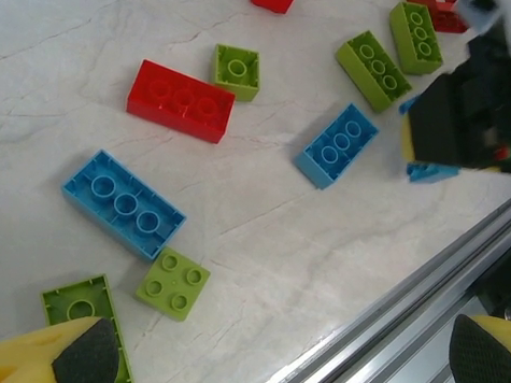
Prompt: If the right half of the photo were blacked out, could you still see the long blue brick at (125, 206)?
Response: yes

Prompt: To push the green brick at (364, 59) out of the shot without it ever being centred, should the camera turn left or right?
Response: left

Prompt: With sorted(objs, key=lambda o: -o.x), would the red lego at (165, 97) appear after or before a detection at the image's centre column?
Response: after

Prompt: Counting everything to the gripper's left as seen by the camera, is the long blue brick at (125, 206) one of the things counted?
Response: yes

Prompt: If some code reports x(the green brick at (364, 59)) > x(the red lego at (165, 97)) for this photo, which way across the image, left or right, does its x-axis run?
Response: right

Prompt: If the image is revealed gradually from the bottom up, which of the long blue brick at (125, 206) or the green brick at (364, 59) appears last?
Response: the green brick

